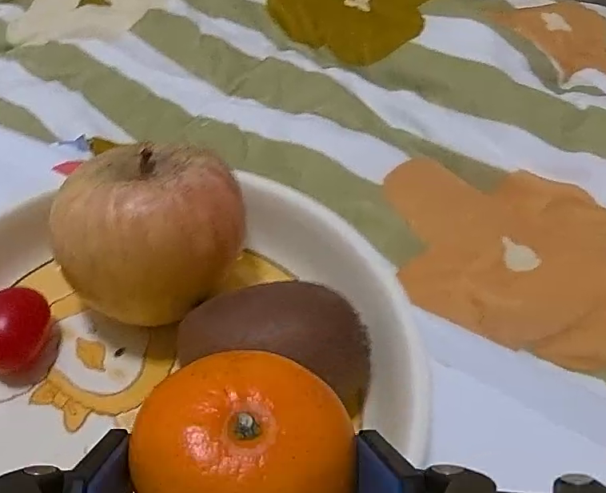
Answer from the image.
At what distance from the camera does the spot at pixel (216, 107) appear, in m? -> 0.673
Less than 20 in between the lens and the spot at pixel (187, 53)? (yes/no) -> No.
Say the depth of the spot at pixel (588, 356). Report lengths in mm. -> 453
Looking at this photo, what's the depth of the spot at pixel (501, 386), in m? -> 0.240
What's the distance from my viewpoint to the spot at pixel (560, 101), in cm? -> 63.1
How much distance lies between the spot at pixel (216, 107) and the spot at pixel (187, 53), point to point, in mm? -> 112
